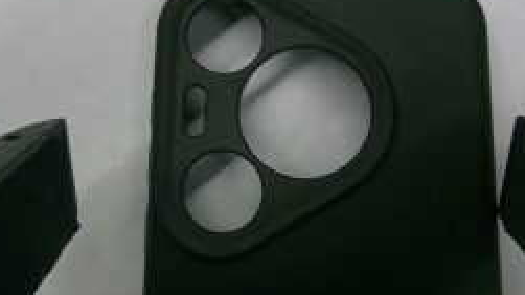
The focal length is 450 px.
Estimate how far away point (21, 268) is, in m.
0.073
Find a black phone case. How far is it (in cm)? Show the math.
Position in the image: (356, 270)
Edge pixels: (151, 165), (492, 165)
Span in pixels = 492 − 151 = 341 px
True span ≈ 8.0 cm
Distance from the camera = focal length × true span ÷ span in pixels = 450 × 8.0 ÷ 341 = 10.6 cm
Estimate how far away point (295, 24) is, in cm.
11.2
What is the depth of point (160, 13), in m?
0.126
